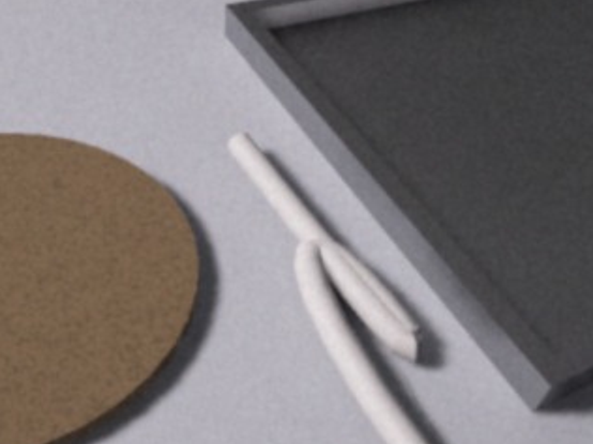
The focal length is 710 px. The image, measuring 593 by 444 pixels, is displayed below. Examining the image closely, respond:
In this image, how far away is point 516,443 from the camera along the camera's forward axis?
137 millimetres

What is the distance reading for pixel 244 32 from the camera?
0.714ft

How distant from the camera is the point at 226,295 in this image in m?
0.16

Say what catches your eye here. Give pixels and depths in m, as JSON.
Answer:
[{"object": "tray", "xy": [584, 145], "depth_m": 0.205}]

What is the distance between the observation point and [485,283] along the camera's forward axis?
0.15 meters

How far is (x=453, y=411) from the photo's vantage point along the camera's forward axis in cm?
14.1

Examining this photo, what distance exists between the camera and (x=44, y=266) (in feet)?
0.50

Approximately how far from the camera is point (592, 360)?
141 millimetres
